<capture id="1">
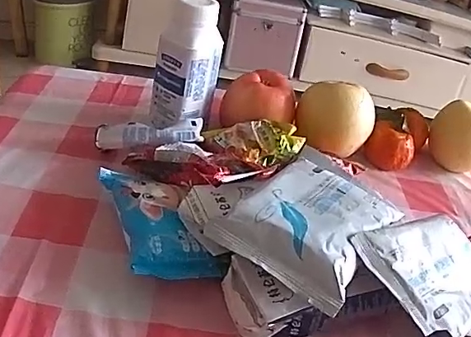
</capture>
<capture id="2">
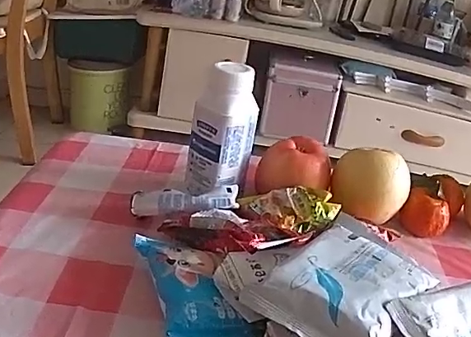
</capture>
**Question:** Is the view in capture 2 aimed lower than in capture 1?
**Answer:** no

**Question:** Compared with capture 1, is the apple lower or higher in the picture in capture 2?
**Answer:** lower

